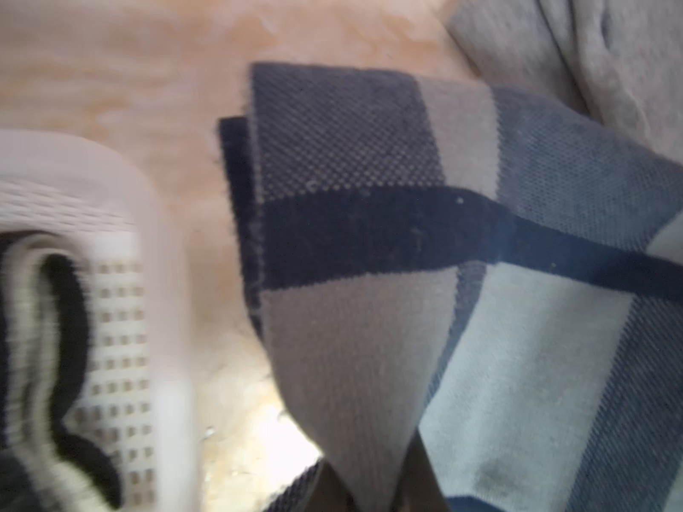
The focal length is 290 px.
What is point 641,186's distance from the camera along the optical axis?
8.7cm

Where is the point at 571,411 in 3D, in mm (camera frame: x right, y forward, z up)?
(92, 105, -58)

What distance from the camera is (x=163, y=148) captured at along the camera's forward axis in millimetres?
212

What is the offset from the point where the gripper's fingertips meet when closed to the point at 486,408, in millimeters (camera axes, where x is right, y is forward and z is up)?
(49, 16, -9)

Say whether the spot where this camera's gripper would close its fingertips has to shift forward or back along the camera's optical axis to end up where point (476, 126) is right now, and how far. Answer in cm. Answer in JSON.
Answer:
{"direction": "back", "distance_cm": 1.8}

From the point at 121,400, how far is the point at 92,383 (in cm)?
2.1

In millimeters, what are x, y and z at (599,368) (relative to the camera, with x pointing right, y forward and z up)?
(102, 103, -42)

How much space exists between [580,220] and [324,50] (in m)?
0.199

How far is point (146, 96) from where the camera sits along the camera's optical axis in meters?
0.209

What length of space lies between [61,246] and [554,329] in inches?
10.70

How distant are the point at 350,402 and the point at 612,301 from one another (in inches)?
4.36

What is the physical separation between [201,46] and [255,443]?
0.277 meters

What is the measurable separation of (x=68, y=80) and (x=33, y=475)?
221 mm

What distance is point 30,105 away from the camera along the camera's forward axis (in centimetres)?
20.6

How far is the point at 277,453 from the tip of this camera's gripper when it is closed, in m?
0.181

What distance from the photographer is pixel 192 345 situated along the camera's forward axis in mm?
225

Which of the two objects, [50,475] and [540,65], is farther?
[540,65]

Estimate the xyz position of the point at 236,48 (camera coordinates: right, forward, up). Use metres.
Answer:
(-0.073, 0.208, 0.137)

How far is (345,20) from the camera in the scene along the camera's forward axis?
0.209m

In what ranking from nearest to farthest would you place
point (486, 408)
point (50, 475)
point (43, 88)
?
point (486, 408) → point (50, 475) → point (43, 88)

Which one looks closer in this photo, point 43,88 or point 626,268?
point 626,268

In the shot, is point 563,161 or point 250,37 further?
point 250,37

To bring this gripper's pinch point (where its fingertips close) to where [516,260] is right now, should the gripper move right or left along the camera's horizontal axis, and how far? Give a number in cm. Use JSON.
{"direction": "right", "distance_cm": 5.2}

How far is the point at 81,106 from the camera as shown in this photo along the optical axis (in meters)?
0.208

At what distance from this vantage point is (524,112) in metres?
0.081

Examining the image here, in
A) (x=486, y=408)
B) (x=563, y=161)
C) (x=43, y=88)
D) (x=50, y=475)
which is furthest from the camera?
(x=43, y=88)

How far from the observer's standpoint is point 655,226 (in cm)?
9.1
